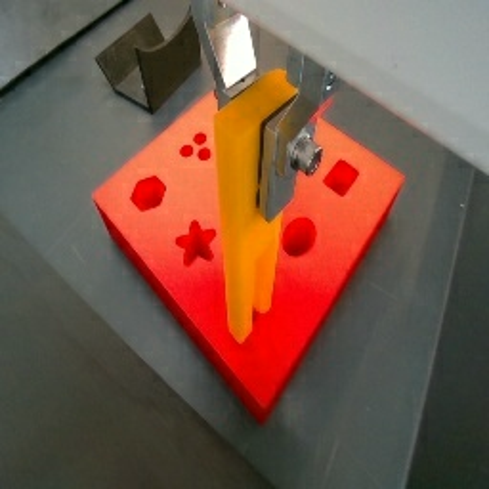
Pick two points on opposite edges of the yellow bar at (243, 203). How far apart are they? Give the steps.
True size ≈ 13.2 cm
Endpoints: (230, 328), (257, 83)
Apparent size = sqrt((257 - 230)^2 + (328 - 83)^2) = 246 px
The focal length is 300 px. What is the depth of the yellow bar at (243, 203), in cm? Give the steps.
Depth = focal length * true size / apparent size = 300 * 13.2 / 246 = 16.1 cm
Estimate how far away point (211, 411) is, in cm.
25.7
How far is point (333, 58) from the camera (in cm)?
7.4
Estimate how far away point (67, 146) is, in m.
0.41
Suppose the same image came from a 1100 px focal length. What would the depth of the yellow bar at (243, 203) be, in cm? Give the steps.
Depth = focal length * true size / apparent size = 1100 * 13.2 / 246 = 59.0 cm
